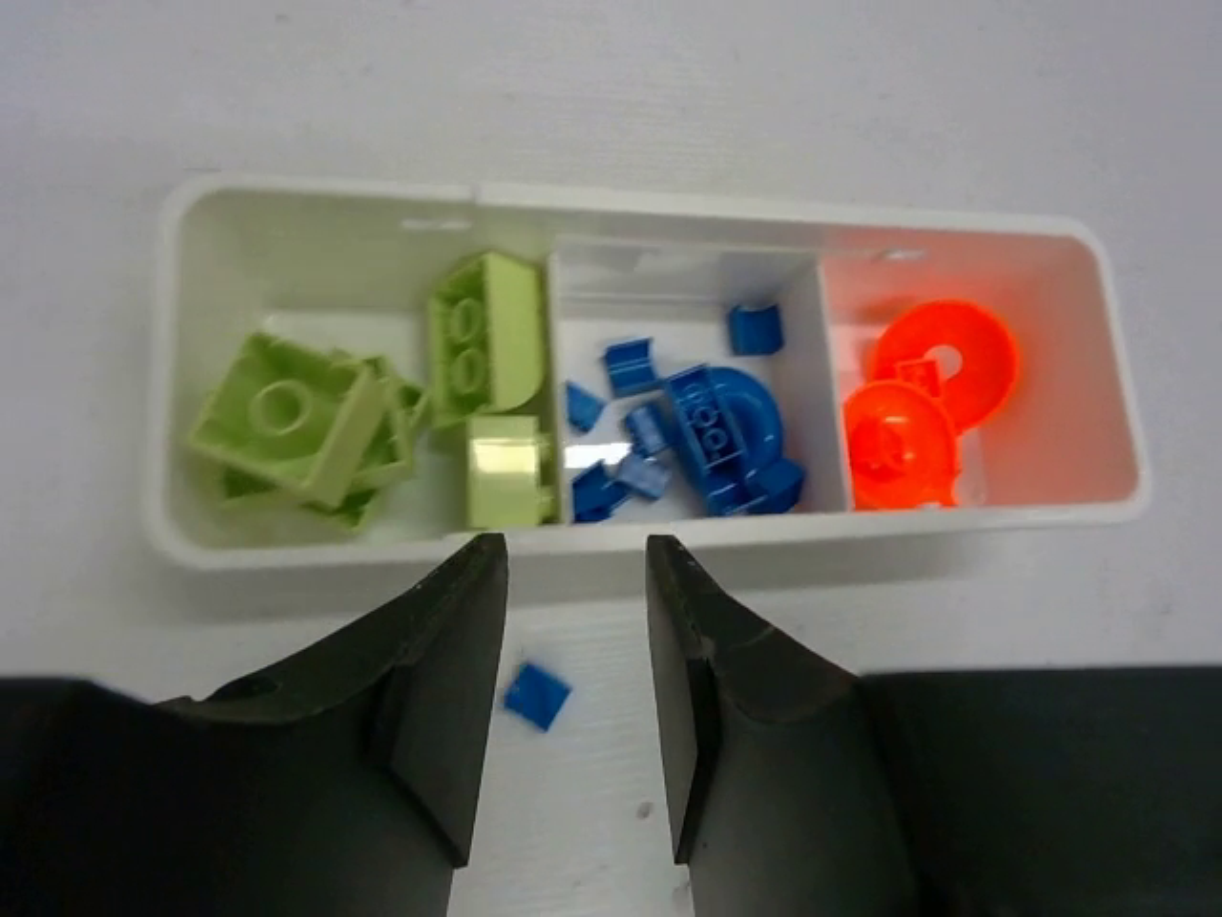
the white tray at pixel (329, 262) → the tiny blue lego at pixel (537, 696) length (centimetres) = 14.4
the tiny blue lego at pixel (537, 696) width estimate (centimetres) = 1.6
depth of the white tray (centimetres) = 21.7
